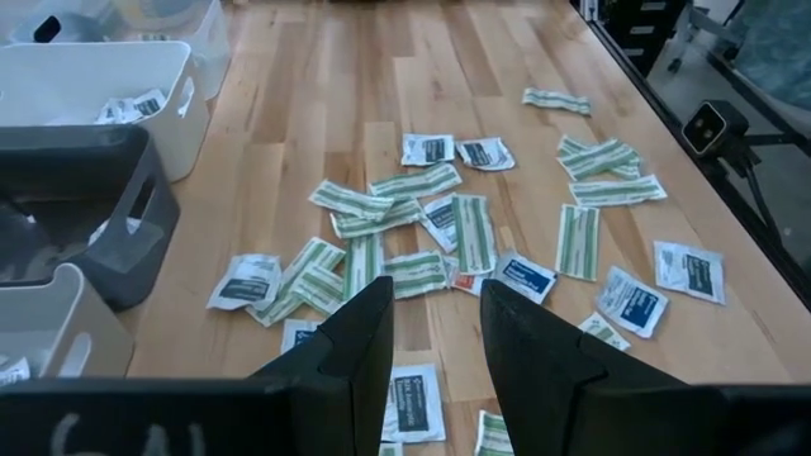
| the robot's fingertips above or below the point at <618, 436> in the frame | Above |
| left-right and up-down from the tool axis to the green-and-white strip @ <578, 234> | Right by 14.6 cm and down by 7.7 cm |
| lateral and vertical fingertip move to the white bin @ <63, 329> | Left by 20.4 cm and down by 7.5 cm |
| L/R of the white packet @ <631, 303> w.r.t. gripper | Right |
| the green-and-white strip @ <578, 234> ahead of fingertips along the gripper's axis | 25.8 cm |
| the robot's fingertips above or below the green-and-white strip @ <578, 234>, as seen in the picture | Below |
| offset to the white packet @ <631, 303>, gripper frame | Right by 17.2 cm, down by 11.4 cm and forward by 19.8 cm |
